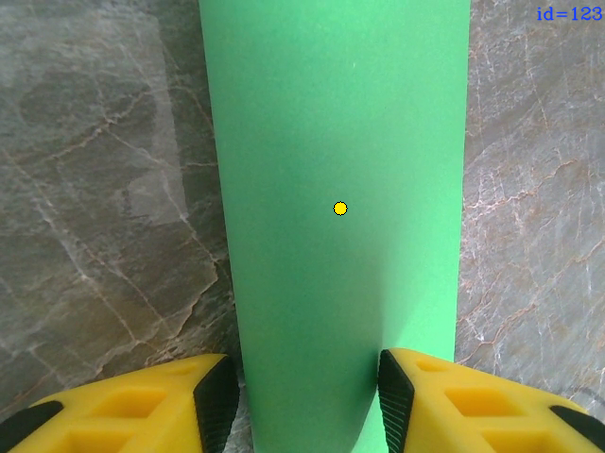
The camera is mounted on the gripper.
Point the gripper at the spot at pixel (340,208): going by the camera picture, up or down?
up
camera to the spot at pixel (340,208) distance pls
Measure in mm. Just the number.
78
